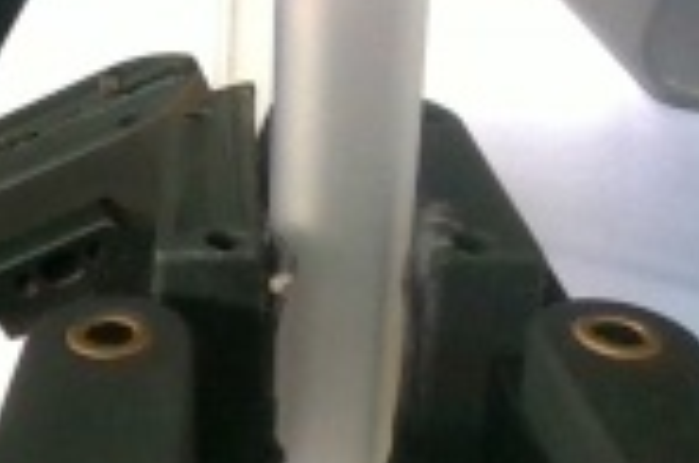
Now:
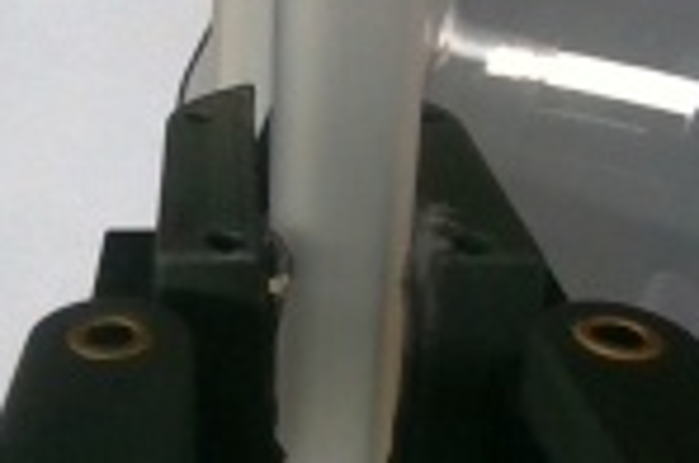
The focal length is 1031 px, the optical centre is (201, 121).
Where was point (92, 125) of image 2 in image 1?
hidden
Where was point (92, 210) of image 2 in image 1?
hidden
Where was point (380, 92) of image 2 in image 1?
moved
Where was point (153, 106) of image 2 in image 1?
out of view
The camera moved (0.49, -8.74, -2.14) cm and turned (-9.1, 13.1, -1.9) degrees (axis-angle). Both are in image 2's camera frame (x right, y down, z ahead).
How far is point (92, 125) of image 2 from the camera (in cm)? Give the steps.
Same point in image 1: hidden, so can't triangulate
Depth by eye: about 35.9 cm
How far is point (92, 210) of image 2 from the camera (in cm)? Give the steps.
Same point in image 1: hidden, so can't triangulate
Depth by eye: about 34.5 cm
